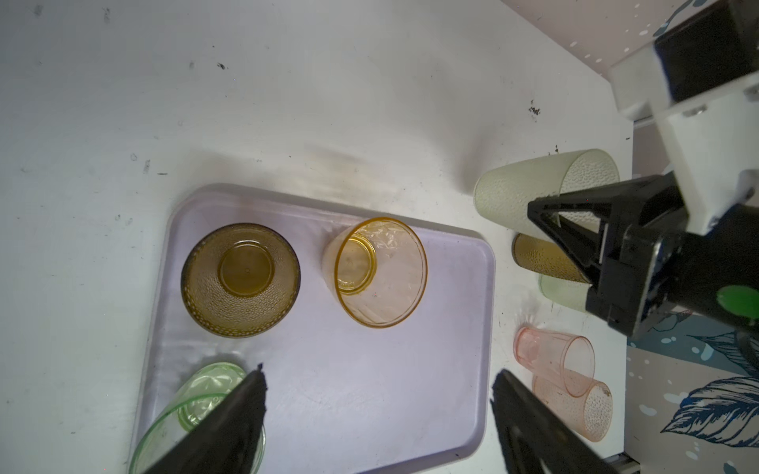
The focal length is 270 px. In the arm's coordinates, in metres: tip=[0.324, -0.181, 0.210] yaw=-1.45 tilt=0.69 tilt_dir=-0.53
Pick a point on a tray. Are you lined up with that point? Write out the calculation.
Tray: pixel (378, 397)
Spot straight below the gripper: (288, 297)
Offset right in the image ~ 0.101 m
Offset up in the image ~ -0.114 m
Image right, in the arm's axes = (cos(yaw), sin(yaw)) = (cos(-1.45), sin(-1.45)) = (0.121, -0.993)
Image up, in the arm's axes = (-sin(yaw), cos(yaw)) = (0.993, 0.121)
Move = offset right * image right + offset up * image up = 0.101 * (0.121, -0.993) + (-0.114) * (0.993, 0.121) = (-0.101, -0.114) m
Goal = tip + move = (0.324, -0.181) + (-0.101, -0.114) = (0.223, -0.295) m
Length of the move = sqrt((-0.101)**2 + (-0.114)**2) = 0.152 m
Lined up (within 0.02 m)? 0.152 >= 0.02, so no
